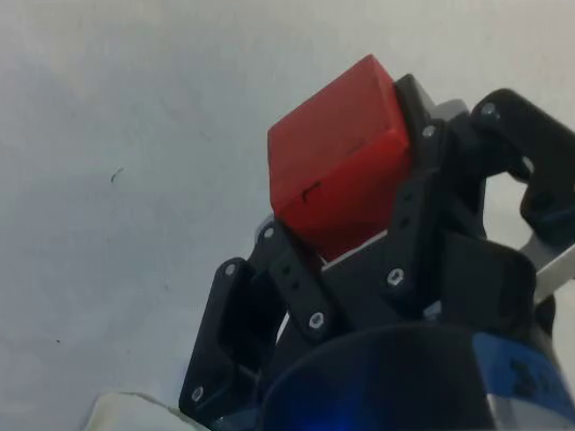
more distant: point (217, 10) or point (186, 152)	point (186, 152)
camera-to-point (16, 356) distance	644 mm
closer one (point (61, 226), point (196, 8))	point (196, 8)
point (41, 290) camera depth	584 mm
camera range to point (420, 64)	449 mm
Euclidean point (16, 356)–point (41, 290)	105 mm
